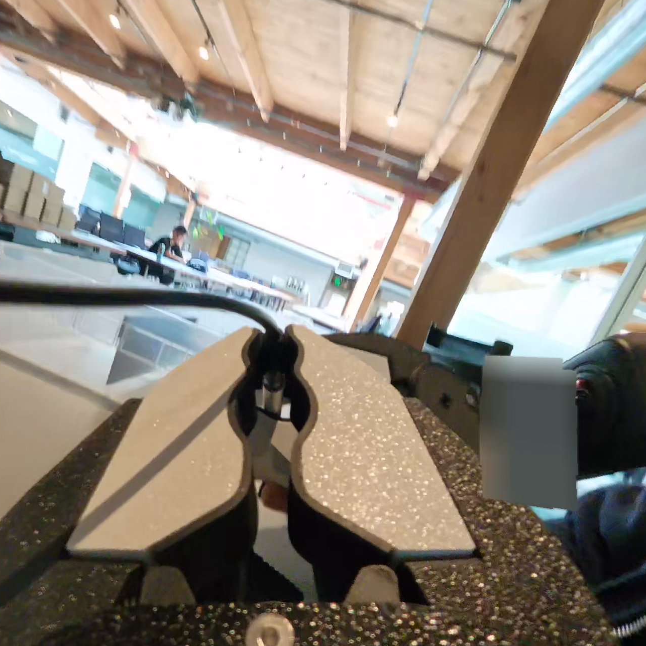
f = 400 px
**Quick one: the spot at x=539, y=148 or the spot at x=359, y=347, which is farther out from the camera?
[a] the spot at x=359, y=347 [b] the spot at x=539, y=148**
b

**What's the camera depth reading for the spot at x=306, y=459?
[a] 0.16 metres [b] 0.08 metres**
b

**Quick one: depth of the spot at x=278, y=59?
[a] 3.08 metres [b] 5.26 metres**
b

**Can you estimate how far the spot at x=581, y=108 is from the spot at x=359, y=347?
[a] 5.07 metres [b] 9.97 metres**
a

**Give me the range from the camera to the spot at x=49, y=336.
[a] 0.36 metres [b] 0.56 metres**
a

